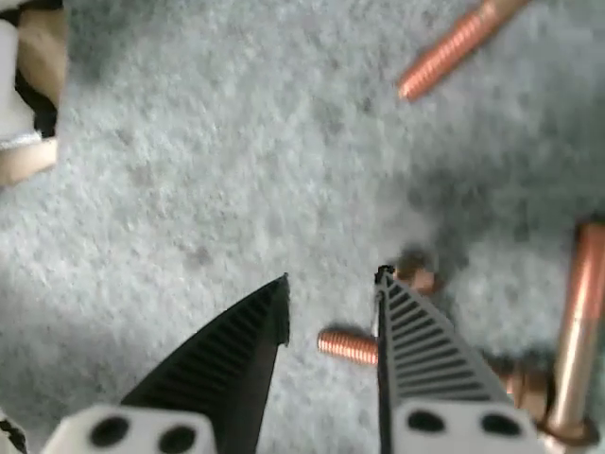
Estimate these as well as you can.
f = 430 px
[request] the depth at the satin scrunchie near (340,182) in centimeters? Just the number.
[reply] No satin scrunchie in view.
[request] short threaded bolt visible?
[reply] Yes.
